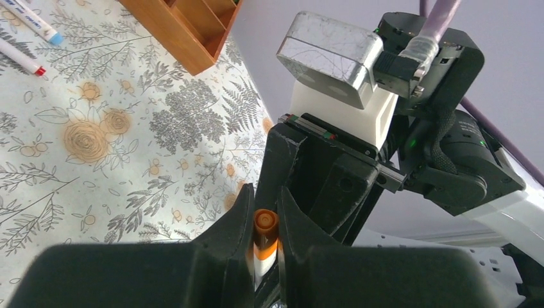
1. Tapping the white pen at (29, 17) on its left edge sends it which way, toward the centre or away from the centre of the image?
toward the centre
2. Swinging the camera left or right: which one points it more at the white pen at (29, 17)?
left
